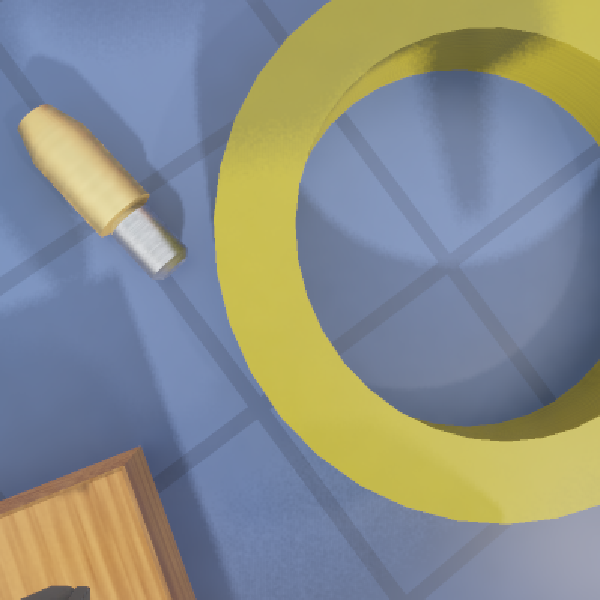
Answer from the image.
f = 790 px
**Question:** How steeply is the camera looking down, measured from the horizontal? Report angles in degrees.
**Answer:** 85 degrees.

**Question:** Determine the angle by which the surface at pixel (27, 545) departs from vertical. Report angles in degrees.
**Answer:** 90 degrees.

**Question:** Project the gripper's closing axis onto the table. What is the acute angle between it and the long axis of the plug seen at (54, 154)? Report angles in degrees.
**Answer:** 45 degrees.

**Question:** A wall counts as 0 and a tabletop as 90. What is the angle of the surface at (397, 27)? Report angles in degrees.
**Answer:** 90 degrees.

